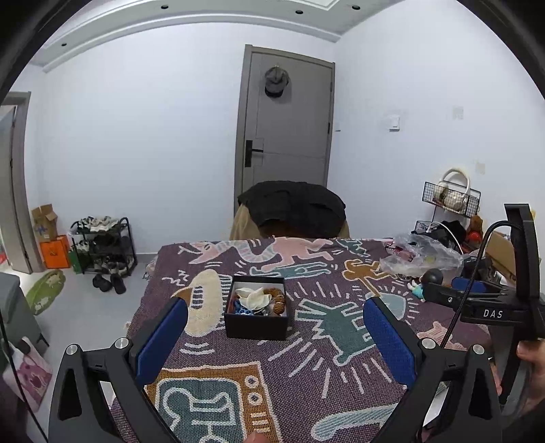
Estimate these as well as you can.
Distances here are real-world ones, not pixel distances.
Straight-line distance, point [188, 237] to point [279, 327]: 174cm.
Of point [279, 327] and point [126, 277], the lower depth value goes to point [279, 327].
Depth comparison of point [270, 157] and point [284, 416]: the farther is point [270, 157].
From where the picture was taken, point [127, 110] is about 123cm away.
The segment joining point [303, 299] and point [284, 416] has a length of 27cm.
